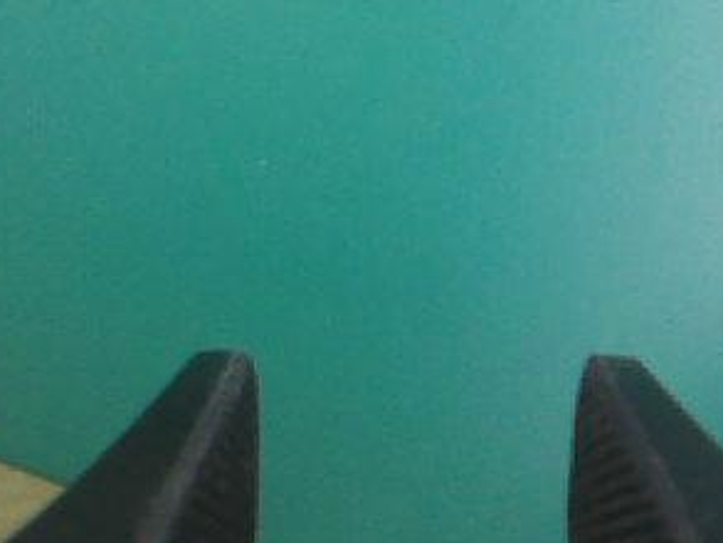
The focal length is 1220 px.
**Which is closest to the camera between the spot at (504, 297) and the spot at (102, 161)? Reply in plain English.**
That would be the spot at (504, 297).

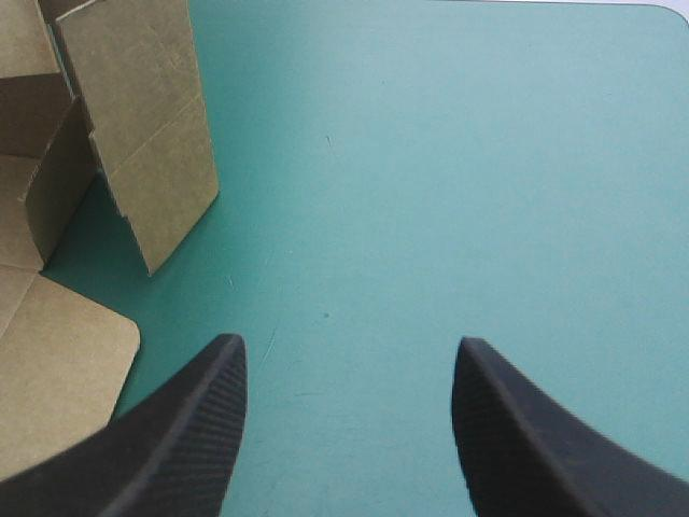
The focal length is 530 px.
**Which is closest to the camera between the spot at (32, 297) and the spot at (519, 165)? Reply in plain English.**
That would be the spot at (32, 297).

